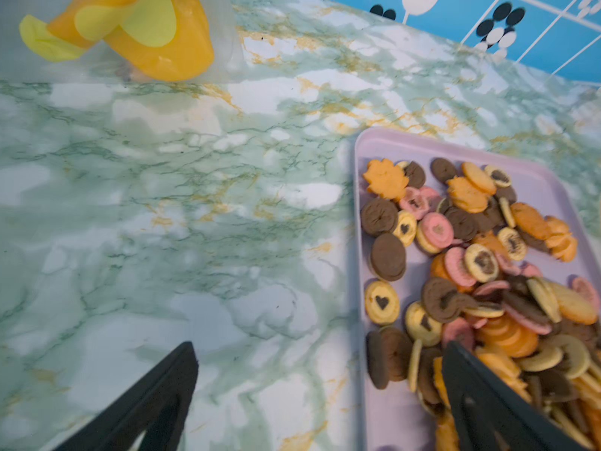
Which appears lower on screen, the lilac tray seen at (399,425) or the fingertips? The lilac tray seen at (399,425) is lower in the picture.
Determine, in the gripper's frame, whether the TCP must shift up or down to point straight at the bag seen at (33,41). Shift up.
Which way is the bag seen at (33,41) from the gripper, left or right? Left!
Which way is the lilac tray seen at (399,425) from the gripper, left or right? Right!
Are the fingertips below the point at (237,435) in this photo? No.
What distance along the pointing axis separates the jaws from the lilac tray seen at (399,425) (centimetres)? 2.9 cm along the approach axis.
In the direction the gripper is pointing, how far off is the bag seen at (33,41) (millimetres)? Roughly 120 mm.
